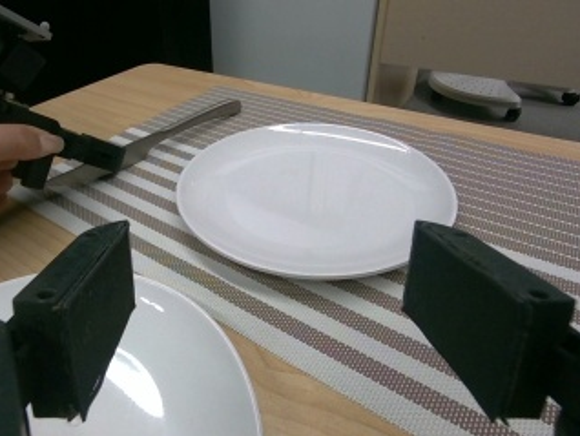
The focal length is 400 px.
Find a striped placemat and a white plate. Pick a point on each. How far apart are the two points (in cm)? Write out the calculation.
Striped placemat: pixel (542, 201), depth ~ 29.2 cm
White plate: pixel (305, 196), depth ~ 31.0 cm
Difference across the image ~ 17.4 cm
Depth difference = 31.0 - 29.2 = 1.8 cm
Distance = sqrt(difference across the image**2 + depth difference**2) = sqrt(17.4**2 + 1.8**2) = 17.5 cm
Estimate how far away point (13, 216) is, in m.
0.32
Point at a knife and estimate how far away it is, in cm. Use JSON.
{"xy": [88, 172], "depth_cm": 35.6}
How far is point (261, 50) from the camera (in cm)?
163.0
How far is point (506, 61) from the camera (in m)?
1.19
